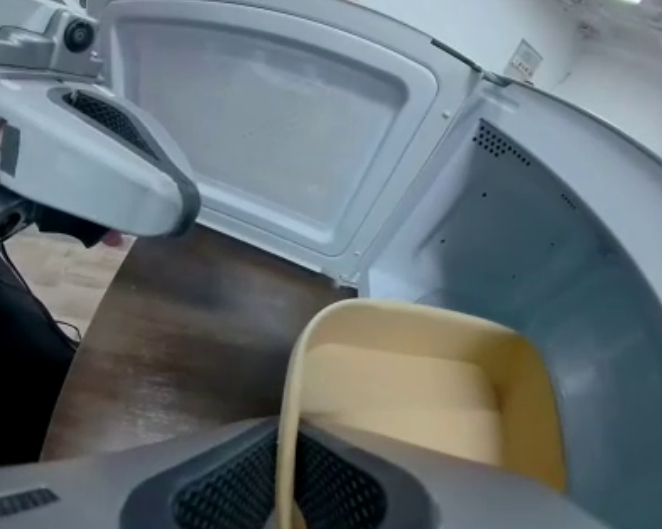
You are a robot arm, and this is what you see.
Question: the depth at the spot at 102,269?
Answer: 923 mm

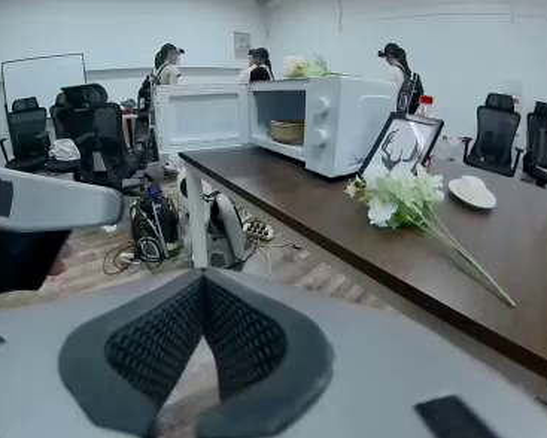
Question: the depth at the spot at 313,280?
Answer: 1427 mm

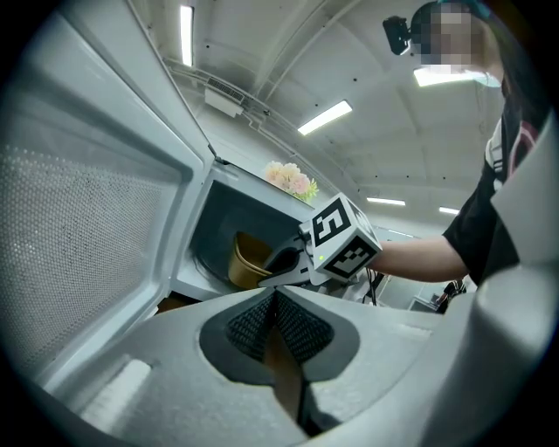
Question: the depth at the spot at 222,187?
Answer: 199 mm

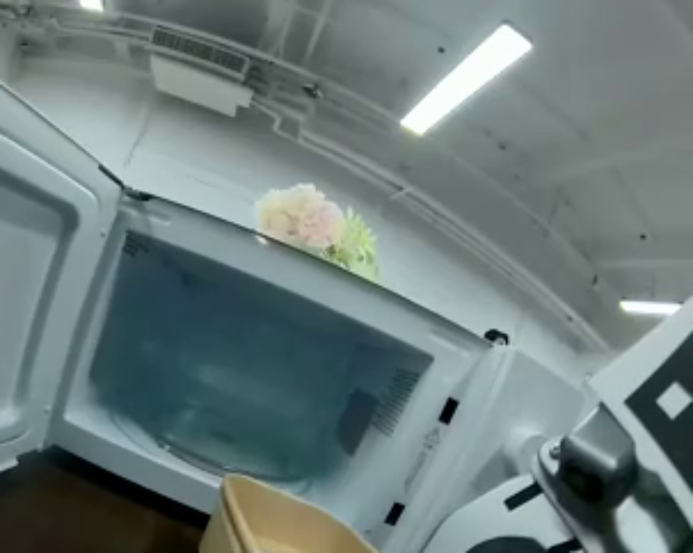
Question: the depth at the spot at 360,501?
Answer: 267 mm

